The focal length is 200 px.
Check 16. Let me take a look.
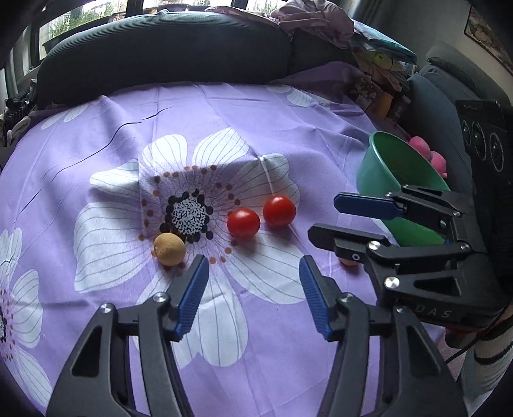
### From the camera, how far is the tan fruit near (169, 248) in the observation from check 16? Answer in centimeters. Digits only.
14.1

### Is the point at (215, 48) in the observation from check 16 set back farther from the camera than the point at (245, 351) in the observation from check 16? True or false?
True

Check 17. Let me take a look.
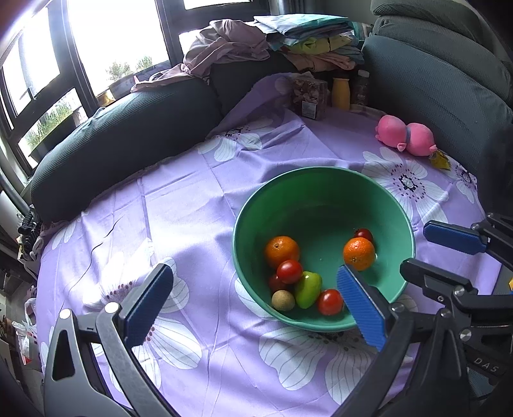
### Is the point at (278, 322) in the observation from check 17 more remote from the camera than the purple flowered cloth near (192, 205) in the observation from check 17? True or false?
False

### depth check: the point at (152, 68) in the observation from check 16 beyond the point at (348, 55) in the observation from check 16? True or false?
False

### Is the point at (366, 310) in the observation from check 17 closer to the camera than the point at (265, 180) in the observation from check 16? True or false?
True

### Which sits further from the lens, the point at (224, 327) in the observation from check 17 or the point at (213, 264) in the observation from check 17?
point at (213, 264) in the observation from check 17

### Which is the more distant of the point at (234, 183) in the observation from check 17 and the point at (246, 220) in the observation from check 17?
point at (234, 183) in the observation from check 17

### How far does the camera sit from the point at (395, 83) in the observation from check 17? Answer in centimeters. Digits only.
43.6

